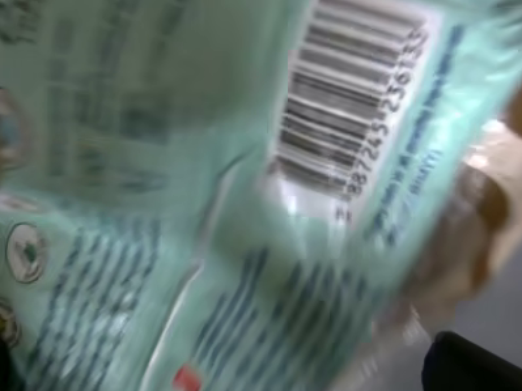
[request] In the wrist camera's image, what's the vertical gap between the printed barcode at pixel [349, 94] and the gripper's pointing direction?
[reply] 6.0 cm up
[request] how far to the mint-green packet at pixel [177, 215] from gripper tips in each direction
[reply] 0.4 cm left; 3.9 cm up; 0.7 cm back
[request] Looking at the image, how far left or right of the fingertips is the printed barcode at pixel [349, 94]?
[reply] 2.0 cm right
